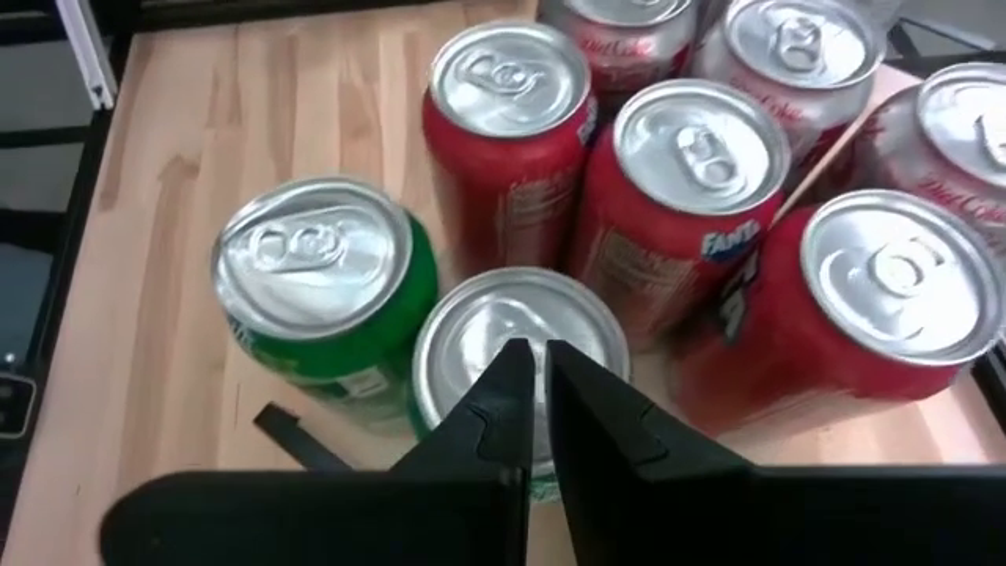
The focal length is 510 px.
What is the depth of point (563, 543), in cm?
34.6
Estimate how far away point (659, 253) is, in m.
0.162
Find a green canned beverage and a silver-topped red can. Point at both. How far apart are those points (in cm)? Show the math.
Green canned beverage: pixel (323, 253), depth ≈ 14.3 cm
Silver-topped red can: pixel (508, 101), depth ≈ 16.9 cm
Difference in the image plane ≈ 7.3 cm
Depth difference = 16.9 - 14.3 = 2.6 cm
Distance = sqrt(difference in the image plane^2 + depth difference^2) = sqrt(7.3^2 + 2.6^2) = 7.7 cm
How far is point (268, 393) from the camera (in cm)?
39.7
